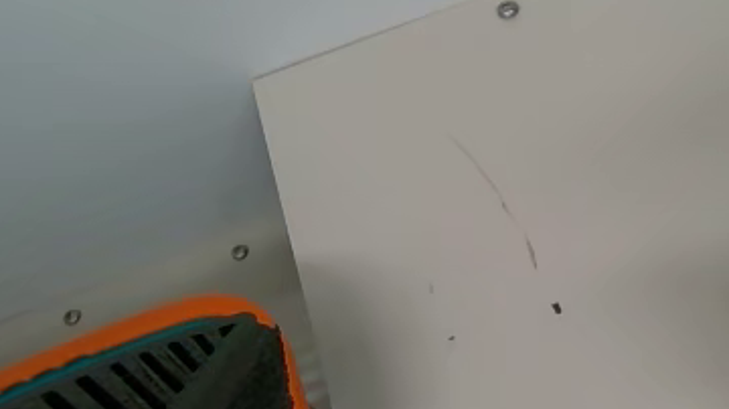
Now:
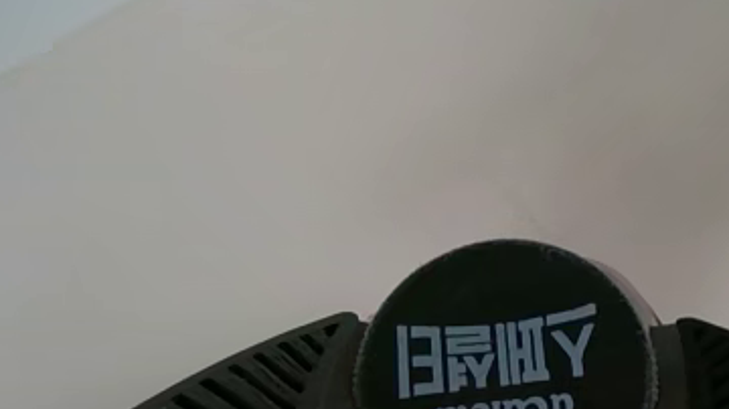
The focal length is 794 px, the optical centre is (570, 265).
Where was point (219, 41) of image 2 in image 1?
out of view
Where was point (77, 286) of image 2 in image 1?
[598, 140]
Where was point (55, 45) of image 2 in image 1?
out of view
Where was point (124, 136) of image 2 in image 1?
[641, 39]
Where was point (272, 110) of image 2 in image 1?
out of view
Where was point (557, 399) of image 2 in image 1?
moved
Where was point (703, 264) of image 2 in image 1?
out of view
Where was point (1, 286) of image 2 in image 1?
[542, 126]
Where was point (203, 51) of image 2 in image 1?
out of view
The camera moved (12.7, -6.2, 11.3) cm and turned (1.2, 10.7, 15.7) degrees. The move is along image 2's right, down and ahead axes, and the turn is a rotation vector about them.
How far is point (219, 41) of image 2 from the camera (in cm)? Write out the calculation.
Same point in image 1: out of view, so can't triangulate
Estimated depth ≈ 39.2 cm
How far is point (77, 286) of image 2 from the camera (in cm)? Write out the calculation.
Same point in image 1: (598, 140)
Lens distortion: small
With the camera's turn undone = (598, 140) rotated by (-1.2, -10.7, -15.7) degrees = (418, 173)
Shift in x = 418 - 77 = 341 px
Pixels from centre = 418 - 570 = -152 px
Depth = (focal length × move right - pixels from centre × move ahead) / shift = (794 × 12.7 - (-152) × 11.3) / 341 = (10083.8 - (-1717.6)) / 341 = 11801.4 / 341 = 34.6 cm
